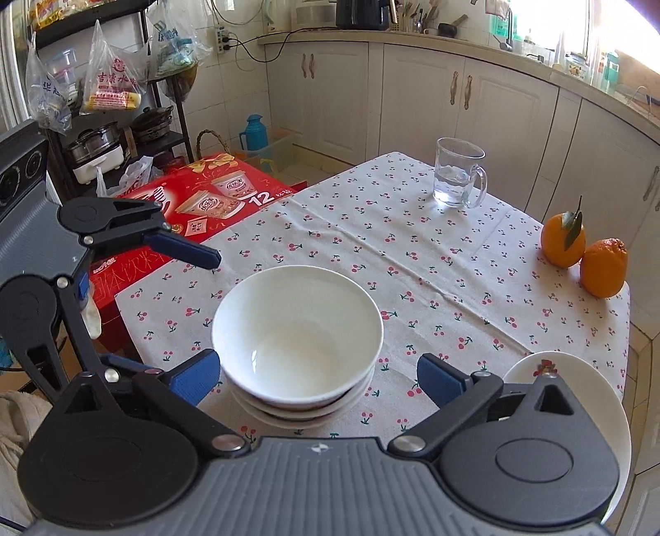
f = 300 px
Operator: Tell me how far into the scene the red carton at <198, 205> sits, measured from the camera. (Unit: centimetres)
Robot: Approx. 52.9cm
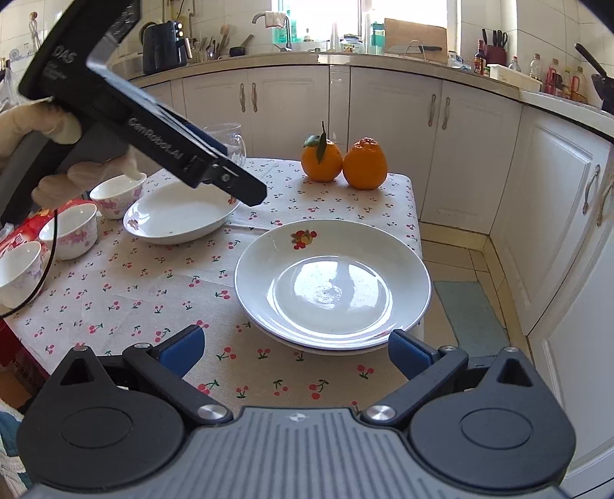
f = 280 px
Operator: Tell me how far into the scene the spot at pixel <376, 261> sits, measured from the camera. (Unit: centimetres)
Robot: Approx. 30.6cm
